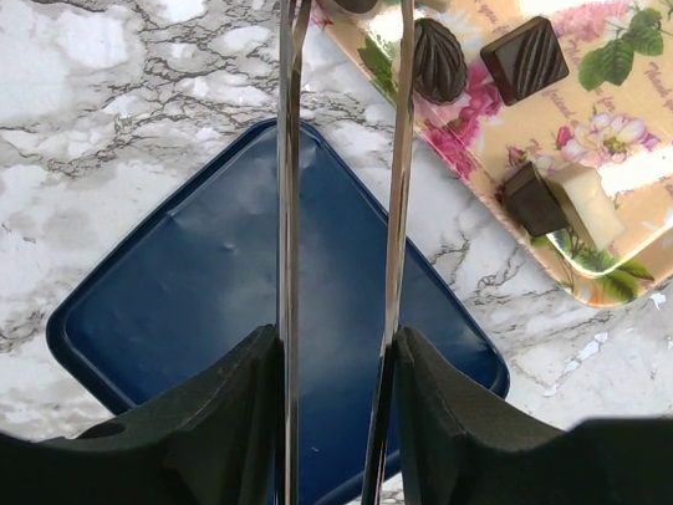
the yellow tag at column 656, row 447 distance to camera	not found
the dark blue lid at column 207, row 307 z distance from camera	25.8 cm
